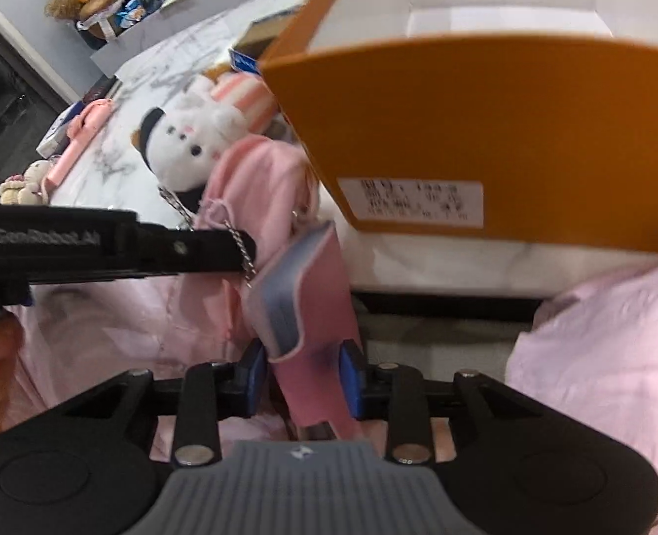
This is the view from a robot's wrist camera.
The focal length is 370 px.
<question>What distance separates point column 161, row 391 from point column 501, row 186?
(A) 220mm (B) 147mm</question>
<answer>B</answer>
<question>Tell which is farther away: point column 565, row 358 or point column 452, row 265.
(A) point column 565, row 358 (B) point column 452, row 265</question>
<answer>B</answer>
<question>Camera distance of point column 501, row 186?
(A) 102mm (B) 144mm (C) 203mm (D) 286mm</question>
<answer>B</answer>
<question>What depth would a depth sensor at the camera report for point column 161, row 391?
(A) 33mm (B) 80mm (C) 125mm (D) 52mm</question>
<answer>B</answer>
<question>Estimate the camera's range to point column 568, row 355.
(A) 310mm (B) 118mm (C) 191mm (D) 73mm</question>
<answer>B</answer>
<question>Estimate the distance between the camera and point column 565, row 319.
(A) 281mm (B) 131mm</question>
<answer>B</answer>
<question>Where along the depth axis is point column 411, row 57, counting from the camera?
(A) 38mm (B) 104mm (C) 63mm</question>
<answer>B</answer>
